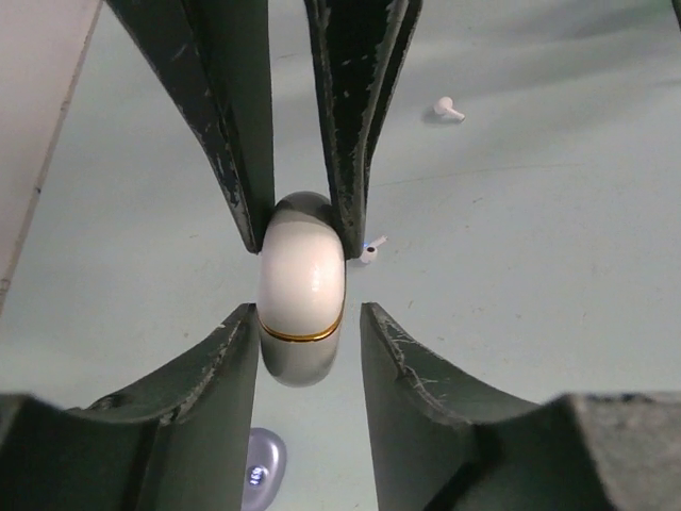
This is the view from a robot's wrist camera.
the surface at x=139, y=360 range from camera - 43.0 centimetres
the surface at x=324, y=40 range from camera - 8.6 centimetres
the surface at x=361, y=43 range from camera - 8.6 centimetres
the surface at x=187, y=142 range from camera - 52.4 centimetres
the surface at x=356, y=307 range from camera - 39.9 centimetres
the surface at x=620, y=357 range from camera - 33.9 centimetres
